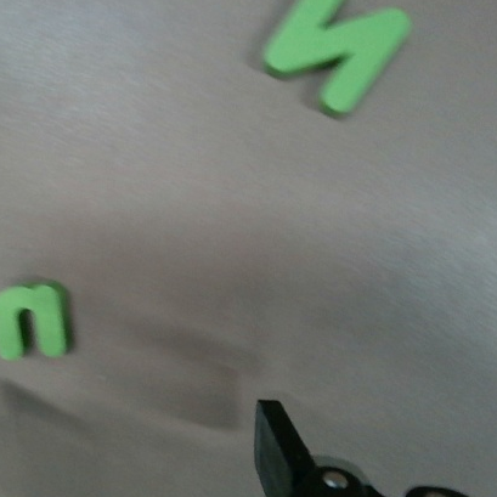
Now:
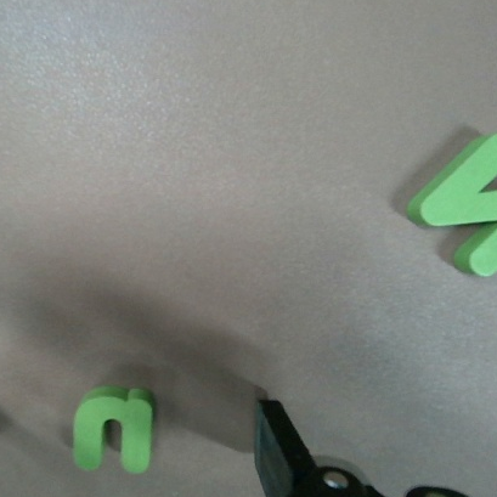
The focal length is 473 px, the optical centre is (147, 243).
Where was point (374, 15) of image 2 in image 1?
out of view
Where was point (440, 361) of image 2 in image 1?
[326, 208]
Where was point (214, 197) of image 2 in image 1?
[81, 88]
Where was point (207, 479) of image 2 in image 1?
[128, 358]
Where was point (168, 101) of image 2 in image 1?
[23, 6]
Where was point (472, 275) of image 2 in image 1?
[336, 116]
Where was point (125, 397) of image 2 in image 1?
[34, 287]
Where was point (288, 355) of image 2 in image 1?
[179, 226]
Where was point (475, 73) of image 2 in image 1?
out of view
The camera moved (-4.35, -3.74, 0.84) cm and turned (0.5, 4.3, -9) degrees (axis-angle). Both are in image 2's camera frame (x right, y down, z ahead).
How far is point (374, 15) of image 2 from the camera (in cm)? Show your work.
In image 1: out of view, so can't triangulate
Depth by eye ≈ 13.0 cm
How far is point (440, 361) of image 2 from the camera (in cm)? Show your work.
In image 1: (326, 208)
Lens distortion: small
Without the rotation = (326, 208) rotated by (-0.5, -4.3, 9) degrees = (289, 238)
Parallax in x = 289 - 440 = -151 px
Pixels from centre = 289 - 147 = 142 px
Depth = (focal length × move right - pixels from centre × move ahead) / parallax = (473 × (-4.35) - 142 × 0.84) / (-151) = (-2057.55 - 119.28) / (-151) = -2176.83 / (-151) = 14.4 cm
